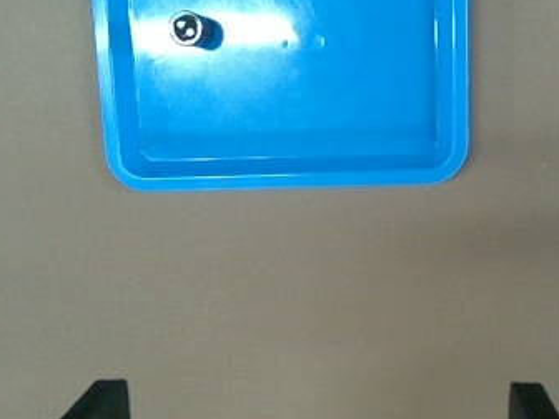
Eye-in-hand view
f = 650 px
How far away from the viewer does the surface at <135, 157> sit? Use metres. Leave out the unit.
0.628
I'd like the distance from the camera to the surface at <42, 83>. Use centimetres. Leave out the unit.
63.7
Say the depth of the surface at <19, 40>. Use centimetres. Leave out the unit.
63.1
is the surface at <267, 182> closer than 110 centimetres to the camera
Yes.
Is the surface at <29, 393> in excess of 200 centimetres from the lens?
No.
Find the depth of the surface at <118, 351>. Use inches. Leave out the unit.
27.0
